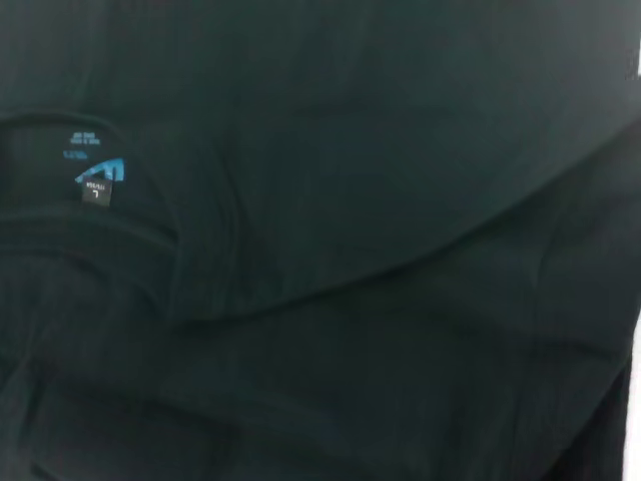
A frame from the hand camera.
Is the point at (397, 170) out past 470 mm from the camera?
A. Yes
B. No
B.
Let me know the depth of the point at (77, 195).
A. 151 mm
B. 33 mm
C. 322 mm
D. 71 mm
C.
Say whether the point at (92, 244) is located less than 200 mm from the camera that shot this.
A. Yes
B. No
B.
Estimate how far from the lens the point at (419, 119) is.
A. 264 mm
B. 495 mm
A.
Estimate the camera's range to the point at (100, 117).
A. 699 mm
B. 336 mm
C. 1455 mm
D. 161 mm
B.
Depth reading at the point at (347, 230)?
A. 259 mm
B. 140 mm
A.
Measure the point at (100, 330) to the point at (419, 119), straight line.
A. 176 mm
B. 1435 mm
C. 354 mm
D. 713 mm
A.
